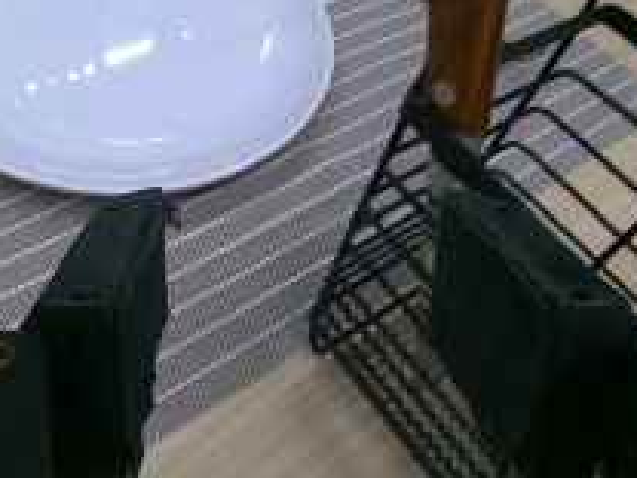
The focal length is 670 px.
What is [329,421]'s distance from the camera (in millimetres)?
241

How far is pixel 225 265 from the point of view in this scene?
0.27m

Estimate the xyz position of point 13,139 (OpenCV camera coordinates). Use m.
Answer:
(-0.127, -0.041, 0.263)

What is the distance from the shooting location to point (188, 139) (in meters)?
0.29

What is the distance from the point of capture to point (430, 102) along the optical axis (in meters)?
0.14

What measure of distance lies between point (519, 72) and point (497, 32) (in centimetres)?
25.5

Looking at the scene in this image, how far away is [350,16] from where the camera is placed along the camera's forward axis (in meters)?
0.36

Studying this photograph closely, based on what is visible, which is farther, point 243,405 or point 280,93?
point 280,93

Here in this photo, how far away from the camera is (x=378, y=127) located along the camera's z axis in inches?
12.73

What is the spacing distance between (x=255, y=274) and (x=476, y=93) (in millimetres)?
147

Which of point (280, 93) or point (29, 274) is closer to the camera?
point (29, 274)

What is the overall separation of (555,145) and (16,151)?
256 millimetres

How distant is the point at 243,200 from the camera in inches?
11.12

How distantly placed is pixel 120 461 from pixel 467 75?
9.7 centimetres

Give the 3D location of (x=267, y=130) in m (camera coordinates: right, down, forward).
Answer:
(-0.023, -0.048, 0.289)

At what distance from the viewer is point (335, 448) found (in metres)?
0.24

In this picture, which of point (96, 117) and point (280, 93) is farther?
point (280, 93)

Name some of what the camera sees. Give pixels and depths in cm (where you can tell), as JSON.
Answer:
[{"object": "white plate", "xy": [108, 35], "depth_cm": 31.0}, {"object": "rack", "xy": [396, 225]}]
